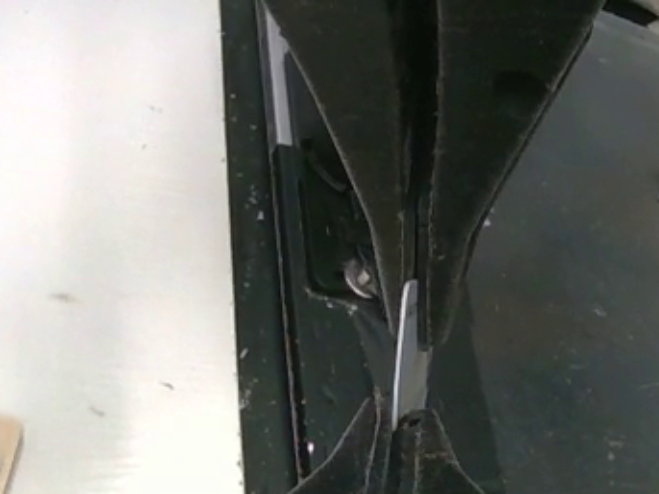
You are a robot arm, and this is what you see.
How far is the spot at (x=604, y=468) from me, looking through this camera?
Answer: 0.47 metres
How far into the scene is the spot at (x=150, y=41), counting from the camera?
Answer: 0.51 metres
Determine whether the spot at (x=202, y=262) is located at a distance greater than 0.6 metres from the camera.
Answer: Nope
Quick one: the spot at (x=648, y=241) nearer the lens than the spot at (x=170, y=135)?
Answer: Nope
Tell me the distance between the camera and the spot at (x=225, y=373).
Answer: 0.40 metres
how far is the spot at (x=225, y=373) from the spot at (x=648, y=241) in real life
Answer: 0.40 metres
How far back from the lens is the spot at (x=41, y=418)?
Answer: 0.36 metres
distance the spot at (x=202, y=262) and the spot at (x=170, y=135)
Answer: 0.09 metres
